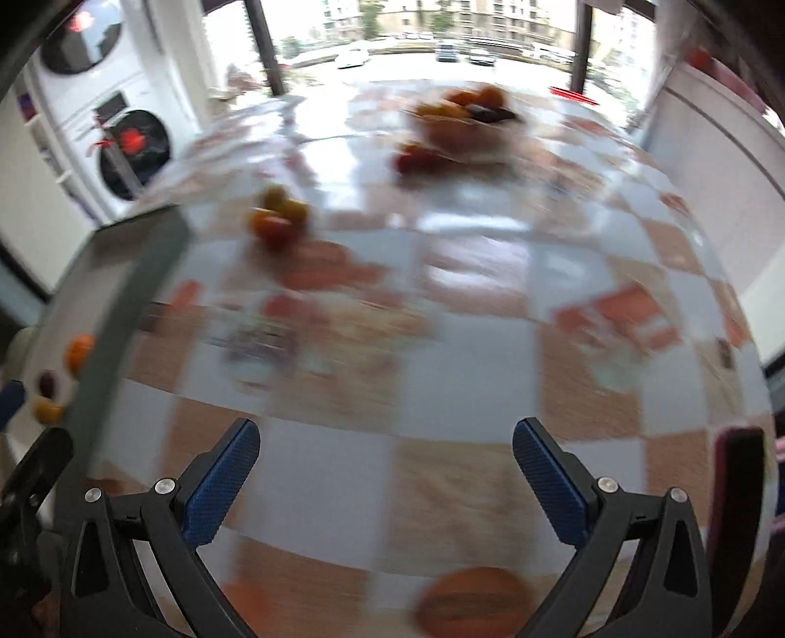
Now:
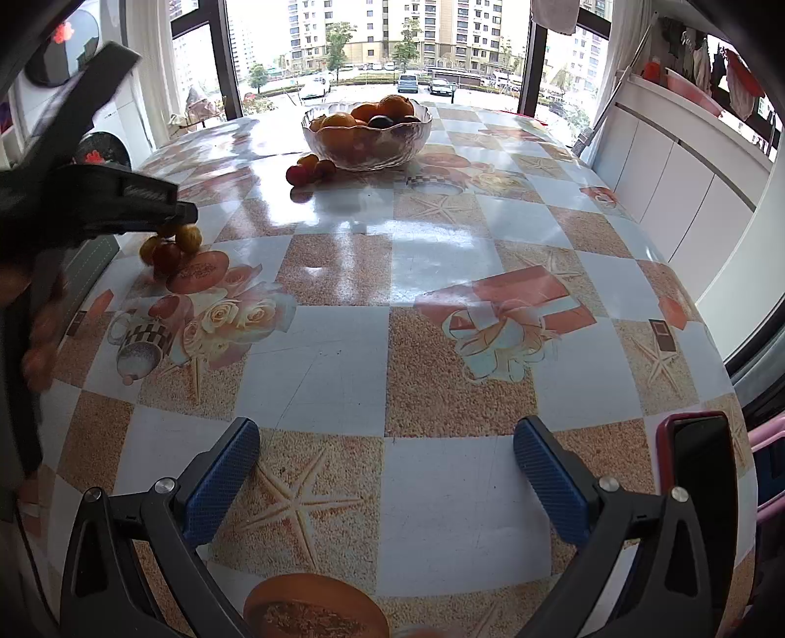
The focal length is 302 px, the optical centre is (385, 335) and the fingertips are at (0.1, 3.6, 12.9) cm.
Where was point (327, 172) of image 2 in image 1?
[430, 162]
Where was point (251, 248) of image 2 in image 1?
[372, 242]
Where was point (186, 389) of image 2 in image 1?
[335, 403]
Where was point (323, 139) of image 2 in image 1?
[432, 129]
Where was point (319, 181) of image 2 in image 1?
[425, 171]
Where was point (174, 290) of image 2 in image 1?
[289, 285]
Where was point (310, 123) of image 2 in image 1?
[412, 110]
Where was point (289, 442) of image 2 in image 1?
[457, 452]
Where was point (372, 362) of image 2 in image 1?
[520, 373]
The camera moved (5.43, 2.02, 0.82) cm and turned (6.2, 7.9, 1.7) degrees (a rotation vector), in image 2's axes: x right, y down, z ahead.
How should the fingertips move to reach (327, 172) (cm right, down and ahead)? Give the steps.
In image 1: (430, 162)
Lens distortion: too large to triangulate
Depth ≈ 23.1 cm
Right of the camera ≈ -5.0 cm
Down from the camera ≈ -14.1 cm
Offset = (right, down, depth) − fingertips = (-5.0, -14.1, 23.1) − (0.1, 3.6, 12.9) = (-5.1, -17.7, 10.2) cm
If I closed now, would that point be between the fingertips? no
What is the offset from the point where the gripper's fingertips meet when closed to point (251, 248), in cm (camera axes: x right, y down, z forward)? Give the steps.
In image 1: (372, 242)
Lens distortion: too large to triangulate
Depth ≈ 18.4 cm
Right of the camera ≈ -9.0 cm
Down from the camera ≈ -5.9 cm
Offset = (right, down, depth) − fingertips = (-9.0, -5.9, 18.4) − (0.1, 3.6, 12.9) = (-9.1, -9.5, 5.5) cm
If I closed now, would that point be between the fingertips? no
